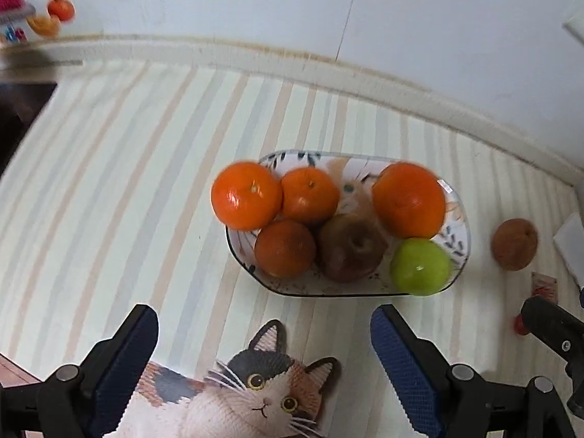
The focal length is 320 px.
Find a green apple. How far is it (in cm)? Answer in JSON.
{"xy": [421, 265], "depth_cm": 25.8}
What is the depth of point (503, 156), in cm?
40.5
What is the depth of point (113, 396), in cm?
7.2
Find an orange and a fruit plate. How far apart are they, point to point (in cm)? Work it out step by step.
Orange: pixel (247, 195), depth: about 26.7 cm
Fruit plate: pixel (353, 175), depth: about 34.9 cm
Gap in the image plane: about 12.0 cm
Depth gap = 34.9 - 26.7 = 8.2 cm
Distance = sqrt(gap in the image plane^2 + depth gap^2) = sqrt(12.0^2 + 8.2^2) = 14.5 cm
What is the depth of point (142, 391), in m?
0.260
